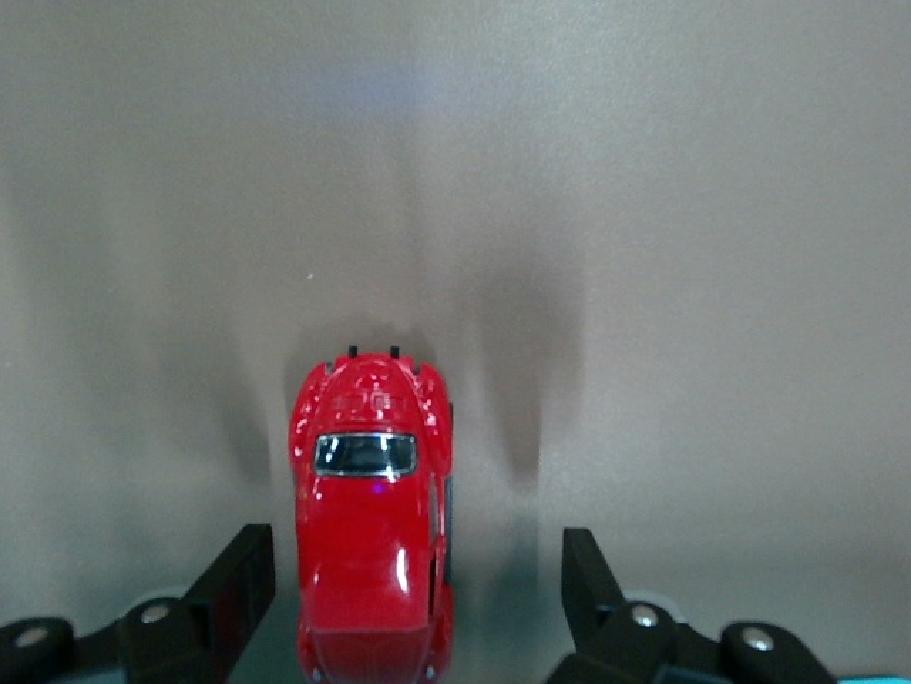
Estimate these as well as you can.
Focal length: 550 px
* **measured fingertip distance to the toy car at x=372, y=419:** 5.4 cm
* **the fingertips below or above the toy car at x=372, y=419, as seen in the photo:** below
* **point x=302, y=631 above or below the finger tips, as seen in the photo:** below
